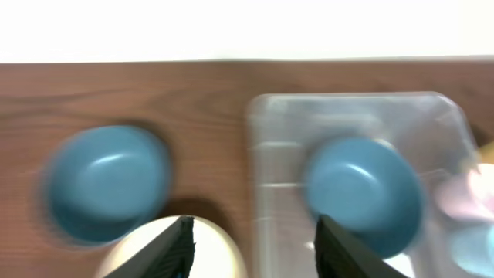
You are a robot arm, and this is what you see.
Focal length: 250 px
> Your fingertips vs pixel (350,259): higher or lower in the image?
Higher
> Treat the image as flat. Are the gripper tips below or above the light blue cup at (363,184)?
Below
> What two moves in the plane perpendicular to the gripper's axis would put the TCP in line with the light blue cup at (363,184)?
Right 182 mm and down 167 mm
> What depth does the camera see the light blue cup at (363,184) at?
398 mm
